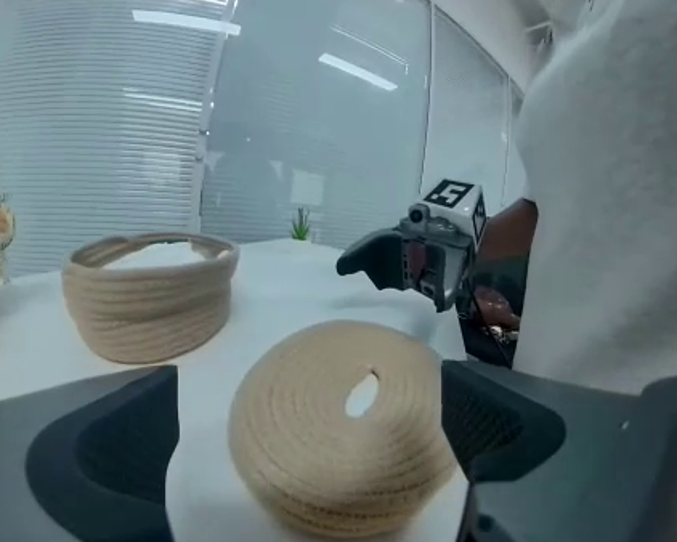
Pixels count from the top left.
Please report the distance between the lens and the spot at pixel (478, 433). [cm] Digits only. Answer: 7.7
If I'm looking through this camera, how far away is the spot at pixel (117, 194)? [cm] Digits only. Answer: 59.8
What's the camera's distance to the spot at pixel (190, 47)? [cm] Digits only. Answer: 55.2
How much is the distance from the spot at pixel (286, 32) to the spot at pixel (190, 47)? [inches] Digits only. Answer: 15.1
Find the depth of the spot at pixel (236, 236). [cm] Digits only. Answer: 84.9
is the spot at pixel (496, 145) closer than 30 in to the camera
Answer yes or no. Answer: no
